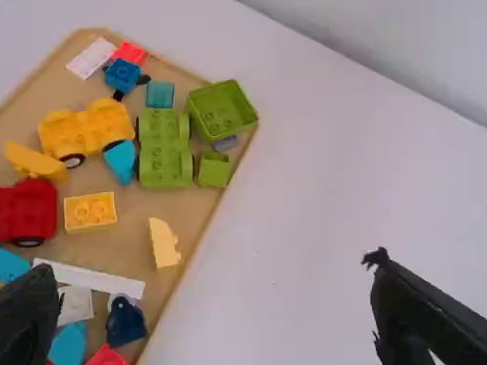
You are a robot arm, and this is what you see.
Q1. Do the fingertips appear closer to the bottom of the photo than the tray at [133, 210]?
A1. yes

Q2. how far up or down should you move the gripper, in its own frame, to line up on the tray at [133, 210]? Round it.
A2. down: 16 centimeters

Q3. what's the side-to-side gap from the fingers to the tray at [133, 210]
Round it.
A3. left: 8 centimeters

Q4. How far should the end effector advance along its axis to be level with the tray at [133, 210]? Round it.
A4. approximately 26 centimeters

